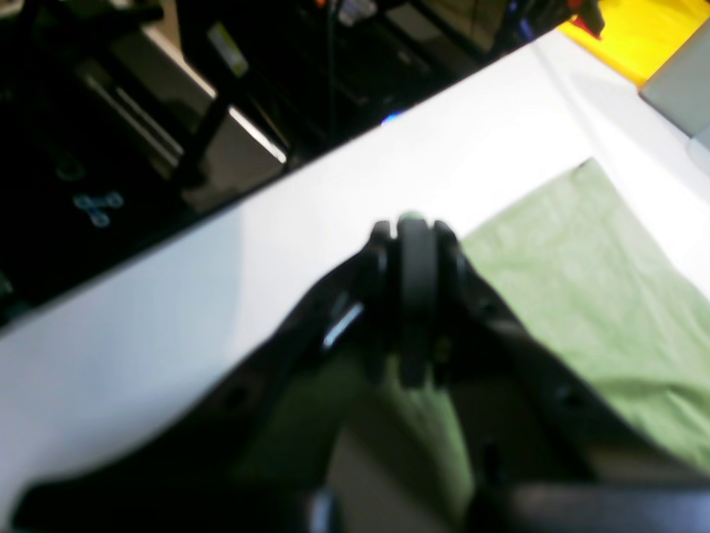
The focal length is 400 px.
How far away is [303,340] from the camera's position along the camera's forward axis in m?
0.08

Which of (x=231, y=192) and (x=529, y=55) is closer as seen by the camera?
(x=529, y=55)

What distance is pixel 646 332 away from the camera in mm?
313

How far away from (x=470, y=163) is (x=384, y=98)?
0.48 m

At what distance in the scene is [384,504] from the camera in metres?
0.20

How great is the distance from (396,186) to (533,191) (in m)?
0.15

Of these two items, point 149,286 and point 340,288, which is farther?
point 149,286

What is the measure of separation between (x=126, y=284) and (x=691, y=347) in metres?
0.43

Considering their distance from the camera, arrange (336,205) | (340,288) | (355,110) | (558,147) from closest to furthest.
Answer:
(340,288), (336,205), (558,147), (355,110)

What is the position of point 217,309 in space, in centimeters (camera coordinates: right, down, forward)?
(-8.0, 2.5, 25.0)

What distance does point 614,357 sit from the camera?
0.29 meters

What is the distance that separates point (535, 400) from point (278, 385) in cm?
4.1

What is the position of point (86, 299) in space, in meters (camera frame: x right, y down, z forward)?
(-0.145, 0.018, 0.237)

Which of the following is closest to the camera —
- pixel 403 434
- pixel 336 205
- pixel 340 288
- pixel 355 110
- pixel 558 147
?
pixel 340 288

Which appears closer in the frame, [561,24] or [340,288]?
[340,288]

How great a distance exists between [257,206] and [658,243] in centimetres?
39.5

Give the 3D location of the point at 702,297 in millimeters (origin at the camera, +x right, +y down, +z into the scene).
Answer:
(336, 30, 349)

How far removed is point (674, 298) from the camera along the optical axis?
1.116ft

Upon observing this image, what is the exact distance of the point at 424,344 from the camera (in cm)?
10.1

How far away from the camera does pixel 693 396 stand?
0.29 metres

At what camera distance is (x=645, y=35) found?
63.4 centimetres

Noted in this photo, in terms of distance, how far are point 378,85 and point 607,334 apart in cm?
67.5

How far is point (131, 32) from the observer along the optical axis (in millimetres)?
1003
